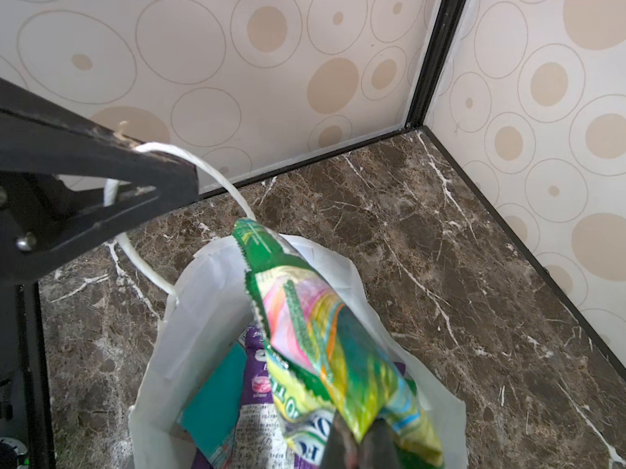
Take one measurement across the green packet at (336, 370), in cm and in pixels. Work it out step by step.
Real size ~ 4.1 cm
Opposite edges: (280, 414), (373, 341)
Size in pixels = sqrt((373 - 280)**2 + (414 - 341)**2) = 118 px
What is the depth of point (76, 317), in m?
0.425
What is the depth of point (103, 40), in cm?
36.3
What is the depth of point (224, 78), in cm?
46.5
